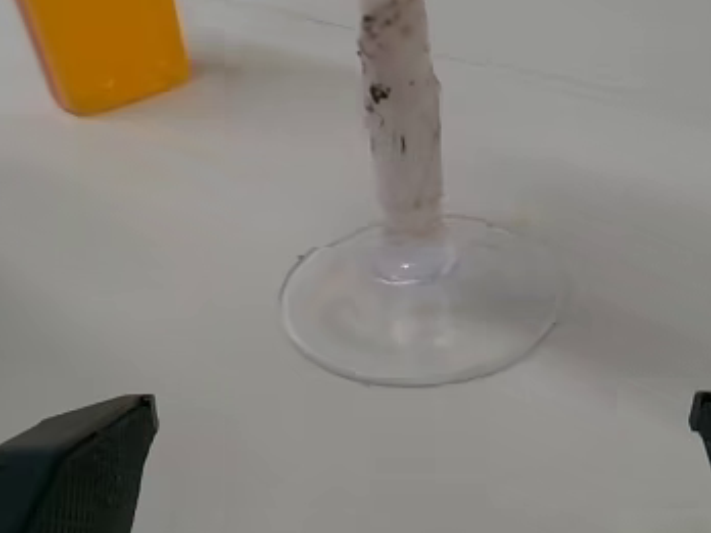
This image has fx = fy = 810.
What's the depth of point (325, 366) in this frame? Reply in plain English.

Roughly 18.2 centimetres.

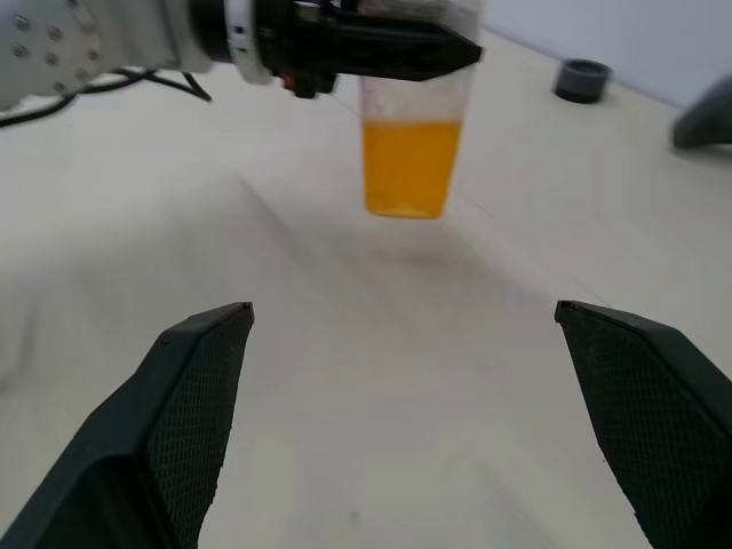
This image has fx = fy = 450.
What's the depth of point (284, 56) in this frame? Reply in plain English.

Roughly 21.9 centimetres.

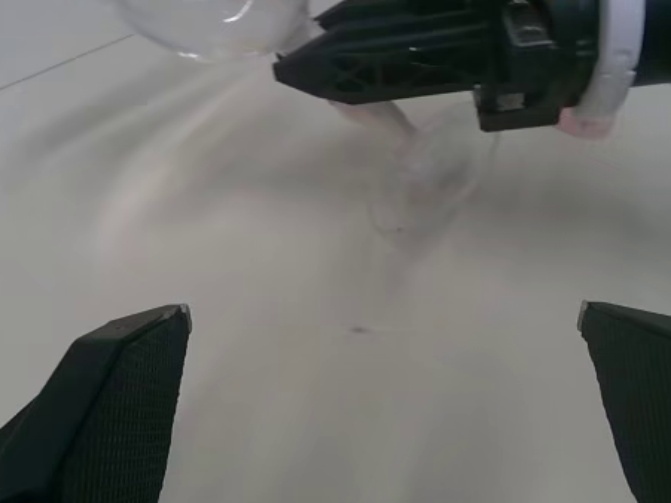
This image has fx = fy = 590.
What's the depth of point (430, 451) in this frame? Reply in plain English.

Roughly 17.4 centimetres.

